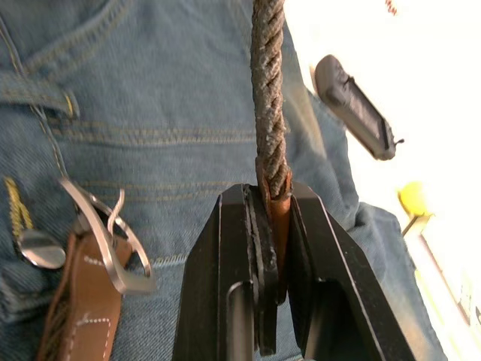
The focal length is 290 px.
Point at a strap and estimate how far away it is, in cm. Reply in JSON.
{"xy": [84, 311], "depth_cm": 9.4}
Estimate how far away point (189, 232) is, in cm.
15.5
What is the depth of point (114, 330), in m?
0.103
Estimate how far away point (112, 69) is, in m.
0.160
